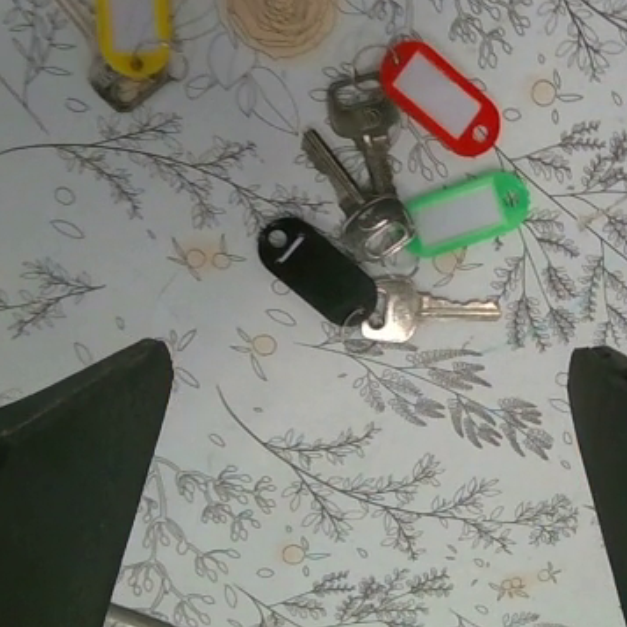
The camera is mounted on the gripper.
If I drag the black tag at (313, 267) straight toward the red tag at (438, 95), which way does it move in the image, left or right?
a. right
b. left
a

Interpolating halfway from the red tag at (438, 95) toward the black tag at (313, 267), is the new point to the left or right of where you started?
a. left
b. right
a

